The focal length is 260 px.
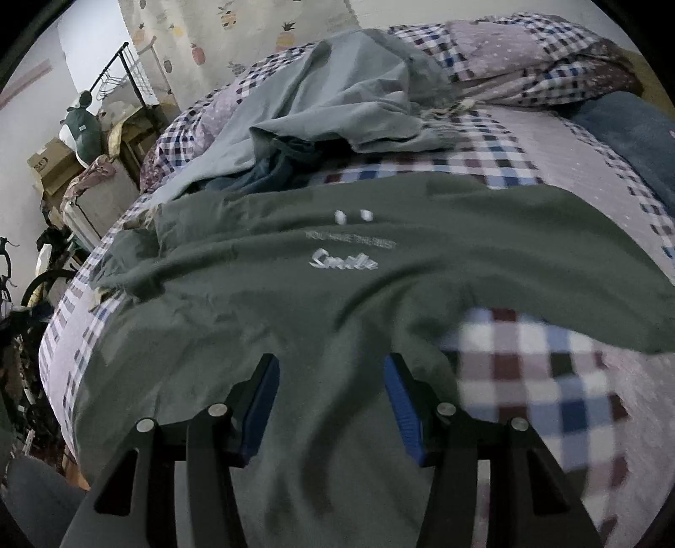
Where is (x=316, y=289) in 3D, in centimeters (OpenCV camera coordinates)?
(-1.4, -0.2, 20.8)

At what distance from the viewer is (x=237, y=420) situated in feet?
0.228

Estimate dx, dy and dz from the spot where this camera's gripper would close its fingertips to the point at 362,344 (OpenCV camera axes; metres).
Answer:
(0.018, -0.003, 0.037)

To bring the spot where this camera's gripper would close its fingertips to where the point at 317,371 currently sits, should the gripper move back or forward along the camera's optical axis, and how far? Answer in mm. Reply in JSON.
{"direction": "forward", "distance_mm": 33}

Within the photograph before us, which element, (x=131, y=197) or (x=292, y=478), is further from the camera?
(x=131, y=197)

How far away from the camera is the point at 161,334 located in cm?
22.9

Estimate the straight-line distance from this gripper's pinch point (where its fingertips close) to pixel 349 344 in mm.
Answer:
40

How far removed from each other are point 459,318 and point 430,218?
100mm

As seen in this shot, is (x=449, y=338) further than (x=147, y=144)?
No

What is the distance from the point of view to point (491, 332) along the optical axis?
168mm

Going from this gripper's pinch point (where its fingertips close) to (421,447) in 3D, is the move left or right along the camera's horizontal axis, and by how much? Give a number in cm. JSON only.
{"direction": "right", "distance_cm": 2.4}

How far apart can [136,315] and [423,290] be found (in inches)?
13.20

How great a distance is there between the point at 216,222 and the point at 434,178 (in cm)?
25.5

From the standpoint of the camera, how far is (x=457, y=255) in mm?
191

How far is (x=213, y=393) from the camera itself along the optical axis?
0.555 feet

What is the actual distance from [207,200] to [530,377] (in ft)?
1.262

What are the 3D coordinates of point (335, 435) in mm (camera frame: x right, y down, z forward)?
(1, 84, 136)

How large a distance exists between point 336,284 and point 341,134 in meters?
0.214

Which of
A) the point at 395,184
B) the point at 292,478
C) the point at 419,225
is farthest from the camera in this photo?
the point at 395,184

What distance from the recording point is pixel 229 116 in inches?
23.78

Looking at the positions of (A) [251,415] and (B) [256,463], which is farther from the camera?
(B) [256,463]

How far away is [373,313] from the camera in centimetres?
18.0

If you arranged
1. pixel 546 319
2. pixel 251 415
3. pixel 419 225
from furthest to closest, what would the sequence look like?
pixel 419 225 → pixel 546 319 → pixel 251 415

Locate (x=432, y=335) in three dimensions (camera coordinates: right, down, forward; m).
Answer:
(0.067, 0.029, 0.166)

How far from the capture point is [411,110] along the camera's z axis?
379mm

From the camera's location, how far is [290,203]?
27.6 centimetres

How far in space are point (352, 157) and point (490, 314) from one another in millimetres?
316
